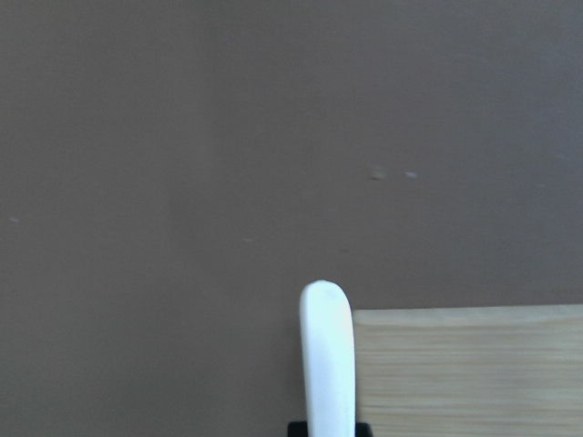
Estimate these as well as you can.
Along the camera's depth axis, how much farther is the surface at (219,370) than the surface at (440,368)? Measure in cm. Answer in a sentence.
The surface at (219,370) is 4.3 cm farther back.

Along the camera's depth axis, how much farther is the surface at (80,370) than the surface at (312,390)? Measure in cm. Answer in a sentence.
The surface at (80,370) is 10.2 cm farther back.

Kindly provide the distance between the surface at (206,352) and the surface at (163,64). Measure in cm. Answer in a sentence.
I get 15.5 cm.

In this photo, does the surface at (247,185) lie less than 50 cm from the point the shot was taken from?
Yes

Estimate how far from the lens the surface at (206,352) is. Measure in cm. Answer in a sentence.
It's about 23.0 cm away.

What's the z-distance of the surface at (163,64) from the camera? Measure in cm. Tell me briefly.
Approximately 21.9 cm.

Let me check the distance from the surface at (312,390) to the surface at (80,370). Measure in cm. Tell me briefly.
Around 16.9 cm, point to point.

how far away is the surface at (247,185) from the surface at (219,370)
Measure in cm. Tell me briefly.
About 10.2 cm apart.

